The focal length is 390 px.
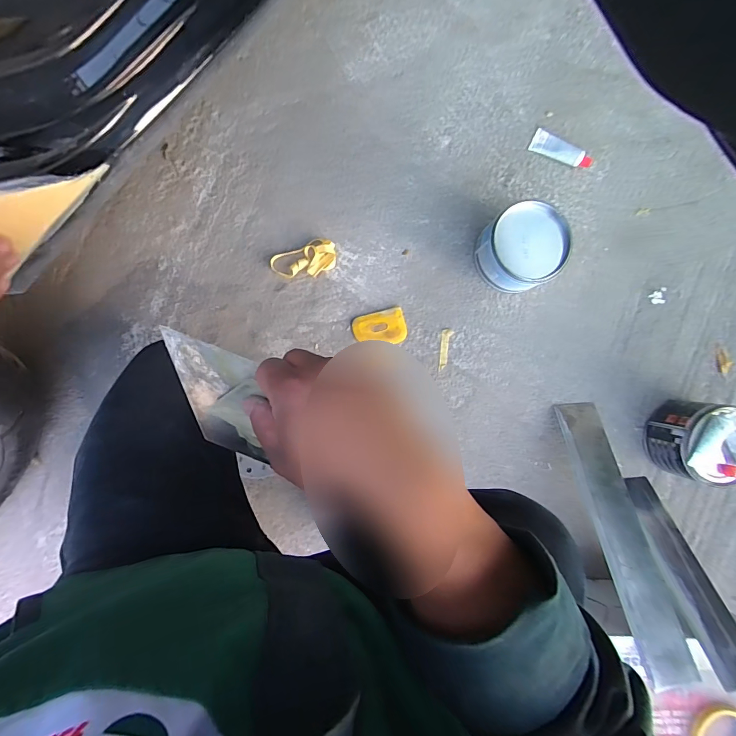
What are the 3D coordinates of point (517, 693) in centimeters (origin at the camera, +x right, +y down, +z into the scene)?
(8.3, 18.1, 21.9)

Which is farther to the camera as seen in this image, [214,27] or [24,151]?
[214,27]

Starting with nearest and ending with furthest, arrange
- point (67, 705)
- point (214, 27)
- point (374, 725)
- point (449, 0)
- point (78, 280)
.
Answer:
point (67, 705)
point (374, 725)
point (214, 27)
point (78, 280)
point (449, 0)

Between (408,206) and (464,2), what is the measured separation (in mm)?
427

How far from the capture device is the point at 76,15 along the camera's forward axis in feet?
1.223

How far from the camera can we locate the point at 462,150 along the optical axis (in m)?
0.785

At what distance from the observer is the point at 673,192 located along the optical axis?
0.809 meters

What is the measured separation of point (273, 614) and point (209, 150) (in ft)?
2.599

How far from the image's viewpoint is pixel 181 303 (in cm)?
74.0

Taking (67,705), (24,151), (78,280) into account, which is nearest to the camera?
(67,705)

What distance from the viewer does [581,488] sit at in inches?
29.90

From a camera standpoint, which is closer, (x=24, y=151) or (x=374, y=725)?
(x=374, y=725)

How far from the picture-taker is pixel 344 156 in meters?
0.760

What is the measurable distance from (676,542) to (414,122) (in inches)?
38.71

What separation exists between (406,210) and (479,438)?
1.570 feet

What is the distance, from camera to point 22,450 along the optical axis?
621 mm

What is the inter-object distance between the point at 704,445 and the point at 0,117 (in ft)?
3.660

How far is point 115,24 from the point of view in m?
0.394

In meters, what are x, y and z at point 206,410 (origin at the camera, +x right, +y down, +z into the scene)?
(-0.142, 0.037, 0.345)

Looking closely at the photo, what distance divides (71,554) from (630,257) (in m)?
1.026

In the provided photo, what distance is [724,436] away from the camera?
75.4 centimetres

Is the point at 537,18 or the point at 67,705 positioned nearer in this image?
the point at 67,705

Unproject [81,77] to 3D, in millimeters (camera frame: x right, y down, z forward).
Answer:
(-282, -286, 386)
